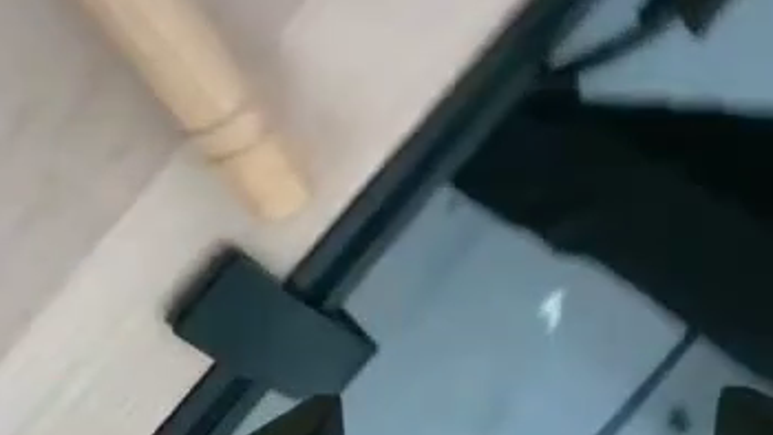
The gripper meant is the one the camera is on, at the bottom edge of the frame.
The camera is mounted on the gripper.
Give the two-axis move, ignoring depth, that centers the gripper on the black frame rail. left by 3.0 centimetres, up by 0.8 centimetres
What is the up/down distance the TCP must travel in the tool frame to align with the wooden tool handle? up by 5.2 centimetres
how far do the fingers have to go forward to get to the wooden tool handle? 4.4 centimetres
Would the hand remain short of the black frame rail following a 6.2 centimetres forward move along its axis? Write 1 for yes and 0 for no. 1
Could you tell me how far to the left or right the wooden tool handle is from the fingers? left by 6.7 centimetres
